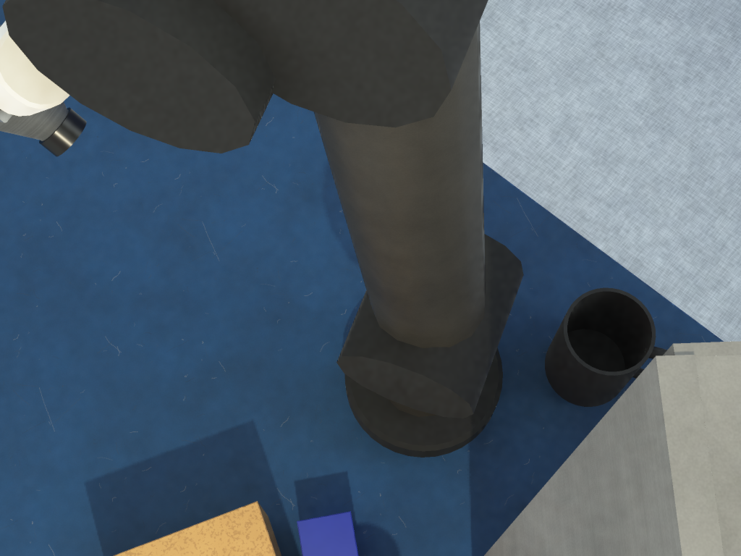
Seen from the camera, which is farther off, pixel (73, 114) or the mug seen at (603, 344)?
Answer:
mug seen at (603, 344)
Give me the range from the camera to pixel (549, 379). [meters]
Answer:
0.941
What's the camera depth reading for pixel (506, 554)? [meters]
Answer:
0.652
please estimate depth for pixel (561, 344)
[meters]
Answer:
0.868
Which has the larger distance to the camera, pixel (182, 186) or pixel (657, 421)?
Answer:
pixel (182, 186)
The mug seen at (603, 344) to pixel (549, 379), how far? [meters]
Answer:
0.059
What's the depth to pixel (377, 425)? [meters]
Answer:
0.899
